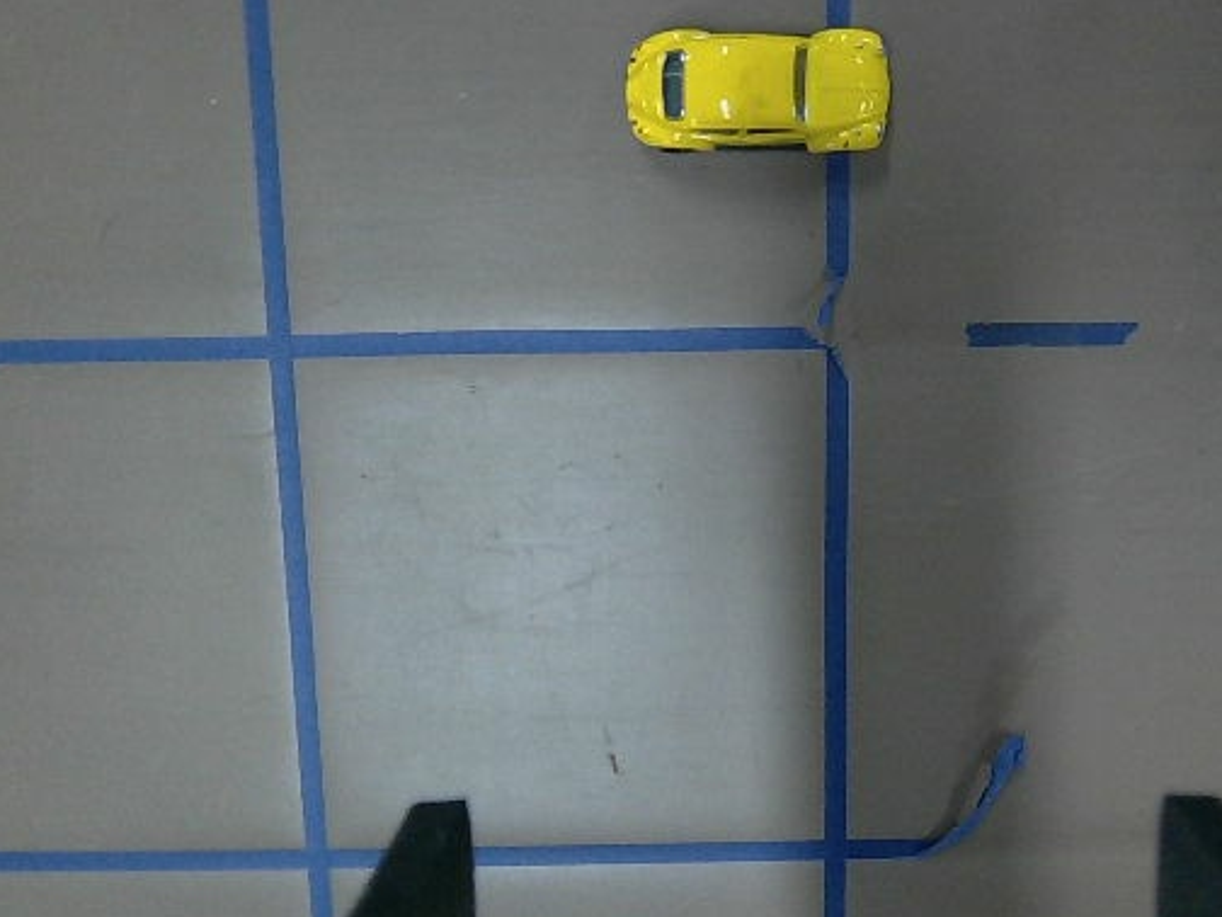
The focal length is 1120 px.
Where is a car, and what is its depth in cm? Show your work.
Pixel: (704, 90)
Endpoints: (626, 89), (888, 89)
Size in the image = 888 - 626 = 262 px
Real size: about 10.5 cm
Depth = focal length * real size / size in the image = 1120 * 10.5 / 262 = 44.9 cm
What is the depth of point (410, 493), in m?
0.498
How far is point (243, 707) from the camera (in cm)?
51.3
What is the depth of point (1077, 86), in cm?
47.3
